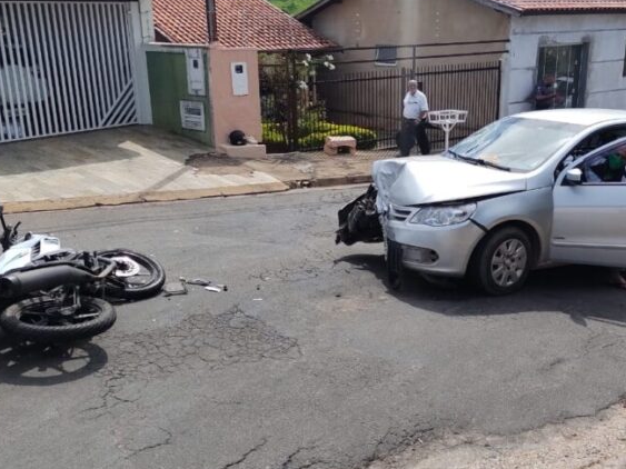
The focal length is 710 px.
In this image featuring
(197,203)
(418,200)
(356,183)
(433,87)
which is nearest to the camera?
(418,200)

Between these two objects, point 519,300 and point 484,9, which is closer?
point 519,300

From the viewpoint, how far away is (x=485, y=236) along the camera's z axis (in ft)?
20.4

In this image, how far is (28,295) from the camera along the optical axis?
4.98m

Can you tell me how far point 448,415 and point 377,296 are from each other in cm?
209

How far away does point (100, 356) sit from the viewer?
5156mm

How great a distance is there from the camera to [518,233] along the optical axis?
6387mm

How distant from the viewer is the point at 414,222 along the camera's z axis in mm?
6334

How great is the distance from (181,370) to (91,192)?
21.9ft

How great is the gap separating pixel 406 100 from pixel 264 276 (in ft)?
27.2

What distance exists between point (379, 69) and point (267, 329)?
16.3 m

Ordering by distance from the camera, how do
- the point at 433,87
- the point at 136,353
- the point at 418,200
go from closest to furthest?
the point at 136,353 → the point at 418,200 → the point at 433,87

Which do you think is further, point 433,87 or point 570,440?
point 433,87

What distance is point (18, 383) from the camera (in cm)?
476

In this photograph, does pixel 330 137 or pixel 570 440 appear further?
pixel 330 137

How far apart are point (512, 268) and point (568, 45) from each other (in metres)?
14.4

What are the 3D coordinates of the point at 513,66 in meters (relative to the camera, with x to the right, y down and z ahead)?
(4.95, -4.16, 17.34)

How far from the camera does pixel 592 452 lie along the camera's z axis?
415 cm

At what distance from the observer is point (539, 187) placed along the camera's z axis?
252 inches

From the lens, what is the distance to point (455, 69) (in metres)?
18.1

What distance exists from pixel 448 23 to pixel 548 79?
2990 mm

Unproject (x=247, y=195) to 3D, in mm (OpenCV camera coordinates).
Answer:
(-1076, -653, 11824)

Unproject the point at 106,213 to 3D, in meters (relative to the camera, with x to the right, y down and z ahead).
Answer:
(-2.86, -0.29, 10.03)
